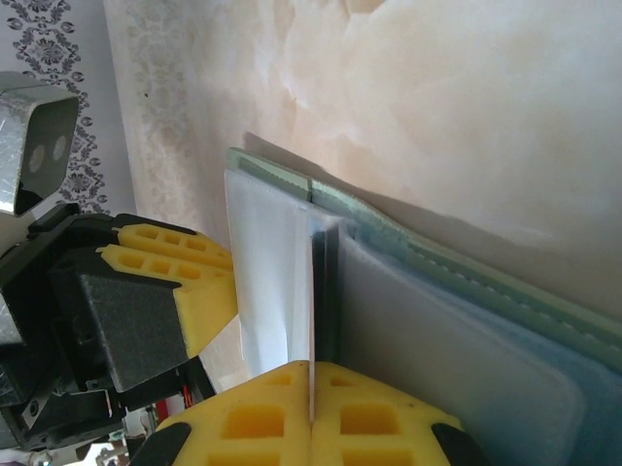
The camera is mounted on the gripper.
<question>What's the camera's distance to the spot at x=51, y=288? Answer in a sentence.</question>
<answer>Along the camera's viewing axis, the spot at x=51, y=288 is 0.152 m out.</answer>
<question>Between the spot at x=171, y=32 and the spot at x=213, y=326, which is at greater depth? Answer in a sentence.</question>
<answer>Of the spot at x=171, y=32 and the spot at x=213, y=326, the one with the larger depth is the spot at x=171, y=32.</answer>
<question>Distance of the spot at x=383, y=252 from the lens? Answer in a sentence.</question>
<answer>In camera coordinates, the spot at x=383, y=252 has a depth of 0.093 m.</answer>
